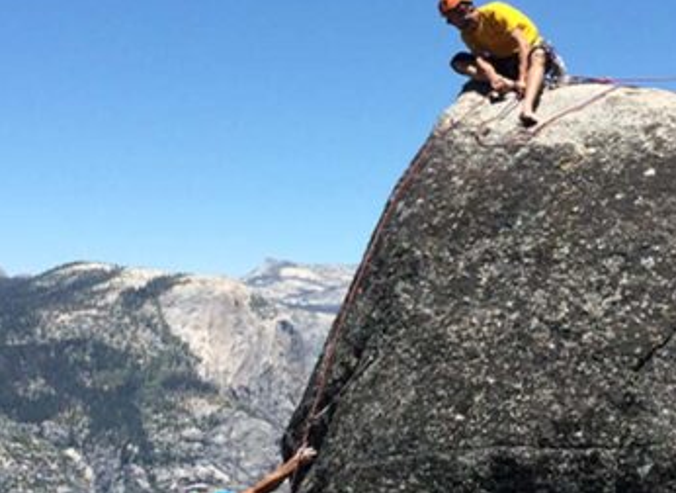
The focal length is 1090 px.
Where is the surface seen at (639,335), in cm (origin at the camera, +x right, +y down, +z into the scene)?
(402, 118, 1421)

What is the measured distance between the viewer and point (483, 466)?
14.2m

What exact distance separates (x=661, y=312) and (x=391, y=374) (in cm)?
392

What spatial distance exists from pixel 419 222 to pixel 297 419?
4.24m

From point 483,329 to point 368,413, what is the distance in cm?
210

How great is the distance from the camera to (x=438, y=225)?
53.2ft

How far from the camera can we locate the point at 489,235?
51.6ft

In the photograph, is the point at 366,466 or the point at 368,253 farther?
the point at 368,253

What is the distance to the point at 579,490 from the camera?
45.3 feet

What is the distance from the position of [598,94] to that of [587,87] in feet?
1.58

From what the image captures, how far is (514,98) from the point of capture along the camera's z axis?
1754cm

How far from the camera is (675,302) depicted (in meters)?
14.3

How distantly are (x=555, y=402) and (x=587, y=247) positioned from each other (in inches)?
89.3

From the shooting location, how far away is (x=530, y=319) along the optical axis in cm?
1484

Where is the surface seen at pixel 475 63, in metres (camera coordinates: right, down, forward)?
(2.39, -3.15, 18.75)

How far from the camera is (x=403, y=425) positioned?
49.4ft

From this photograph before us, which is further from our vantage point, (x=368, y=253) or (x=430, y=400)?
(x=368, y=253)

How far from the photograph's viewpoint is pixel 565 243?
15.2 m

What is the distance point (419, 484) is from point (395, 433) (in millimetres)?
827

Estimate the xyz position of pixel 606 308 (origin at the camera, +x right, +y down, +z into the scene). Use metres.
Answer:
(3.65, 0.83, 14.53)

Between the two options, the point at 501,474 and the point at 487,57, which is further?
the point at 487,57
